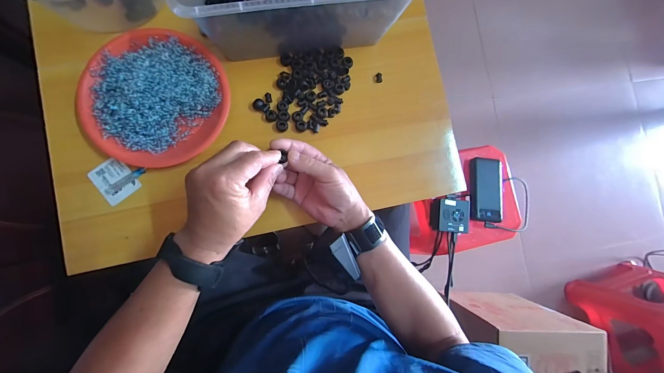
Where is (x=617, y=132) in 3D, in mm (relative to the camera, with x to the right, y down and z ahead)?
(980, -186, 983)

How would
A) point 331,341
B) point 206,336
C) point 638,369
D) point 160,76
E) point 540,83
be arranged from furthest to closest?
point 540,83
point 638,369
point 206,336
point 160,76
point 331,341

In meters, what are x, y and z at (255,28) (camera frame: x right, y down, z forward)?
(-0.117, -0.242, 0.439)

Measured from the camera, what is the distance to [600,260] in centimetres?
98.3

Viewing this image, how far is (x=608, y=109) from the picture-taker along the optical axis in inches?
38.95

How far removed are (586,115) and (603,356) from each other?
78.2 centimetres

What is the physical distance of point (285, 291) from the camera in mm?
552

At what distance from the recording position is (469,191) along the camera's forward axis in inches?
27.10

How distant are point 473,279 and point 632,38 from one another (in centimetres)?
101.2

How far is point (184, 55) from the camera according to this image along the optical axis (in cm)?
40.4

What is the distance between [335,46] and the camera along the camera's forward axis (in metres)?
0.45

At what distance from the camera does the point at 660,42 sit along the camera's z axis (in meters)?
1.01

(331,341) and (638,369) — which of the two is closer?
(331,341)

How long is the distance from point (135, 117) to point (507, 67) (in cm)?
127.2

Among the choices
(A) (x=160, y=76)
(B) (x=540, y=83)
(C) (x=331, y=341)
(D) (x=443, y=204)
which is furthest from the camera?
(B) (x=540, y=83)

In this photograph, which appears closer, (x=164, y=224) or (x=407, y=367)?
(x=407, y=367)

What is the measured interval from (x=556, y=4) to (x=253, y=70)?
3.958 feet

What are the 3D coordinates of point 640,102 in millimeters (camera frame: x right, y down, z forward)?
(1060, -289, 985)

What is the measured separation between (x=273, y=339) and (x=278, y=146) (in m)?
0.24

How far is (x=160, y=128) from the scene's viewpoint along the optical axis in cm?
40.7

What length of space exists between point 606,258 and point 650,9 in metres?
0.88

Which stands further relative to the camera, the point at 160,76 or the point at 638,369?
the point at 638,369

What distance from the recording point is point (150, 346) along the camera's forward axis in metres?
0.29
